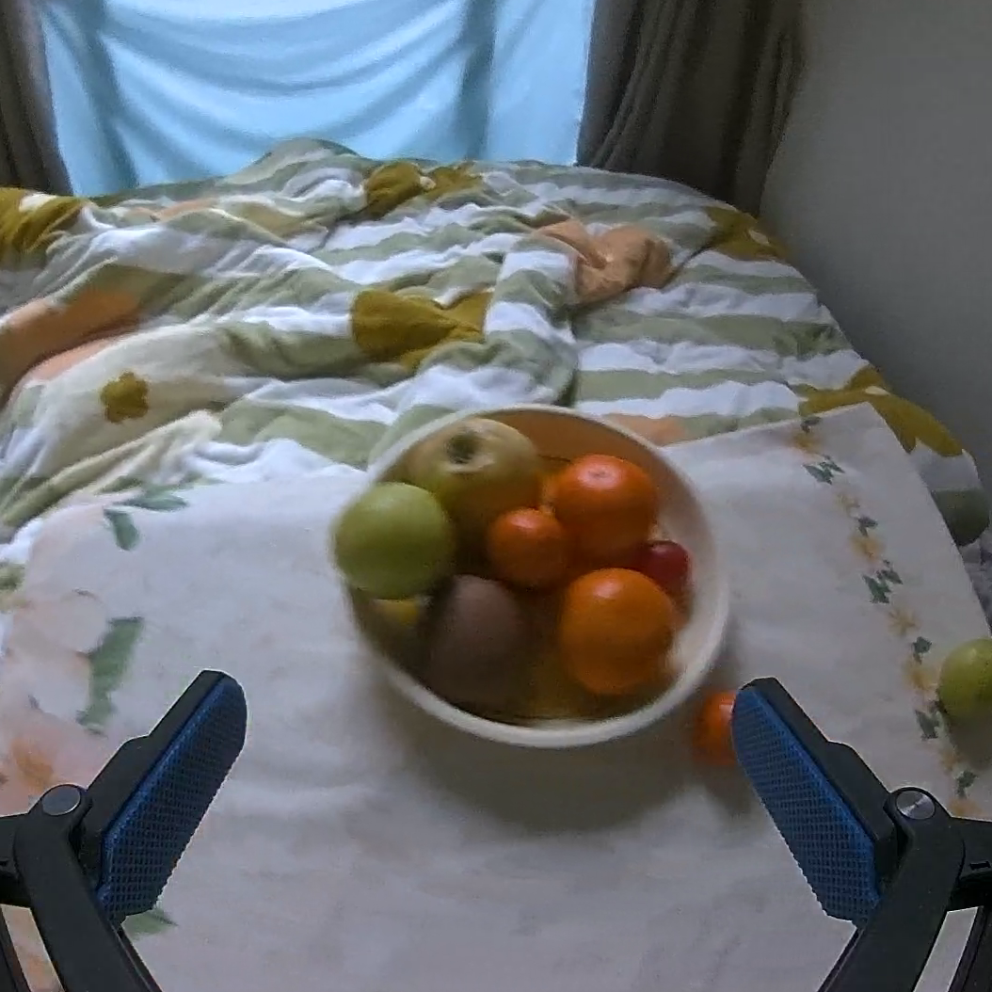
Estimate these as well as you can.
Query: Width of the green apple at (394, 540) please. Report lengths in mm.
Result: 55 mm.
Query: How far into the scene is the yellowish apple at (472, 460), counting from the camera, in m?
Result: 0.282 m.
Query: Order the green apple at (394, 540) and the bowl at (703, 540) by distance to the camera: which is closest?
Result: The green apple.
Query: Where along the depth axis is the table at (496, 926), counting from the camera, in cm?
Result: 21.2 cm.
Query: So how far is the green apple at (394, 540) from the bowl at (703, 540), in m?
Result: 0.170 m.
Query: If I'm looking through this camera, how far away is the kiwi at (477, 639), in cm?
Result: 24.8 cm.
